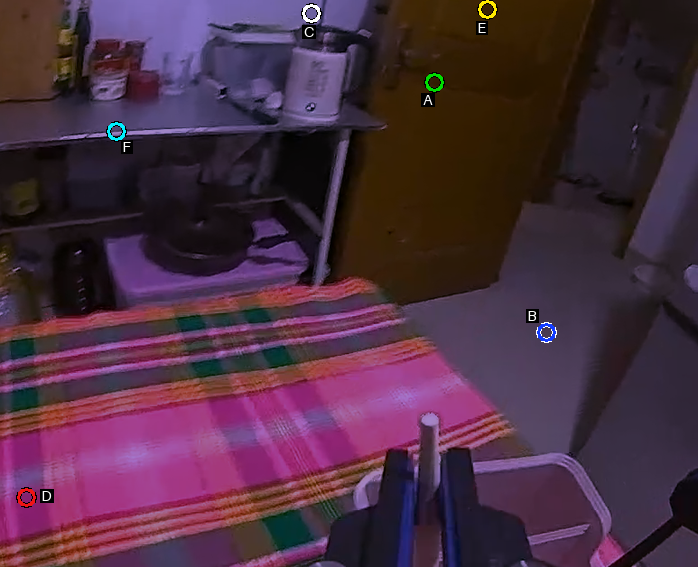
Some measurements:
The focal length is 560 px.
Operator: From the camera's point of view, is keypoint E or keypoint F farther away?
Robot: Keypoint E.
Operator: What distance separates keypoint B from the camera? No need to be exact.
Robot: 7 ft.
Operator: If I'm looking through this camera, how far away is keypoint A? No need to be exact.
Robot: 5 ft.
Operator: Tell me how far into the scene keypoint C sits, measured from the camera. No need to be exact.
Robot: 5 ft.
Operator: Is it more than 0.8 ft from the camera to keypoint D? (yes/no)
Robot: Yes.
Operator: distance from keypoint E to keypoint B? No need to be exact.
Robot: 4 ft.
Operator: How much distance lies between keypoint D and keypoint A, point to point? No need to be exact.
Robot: 5 ft.
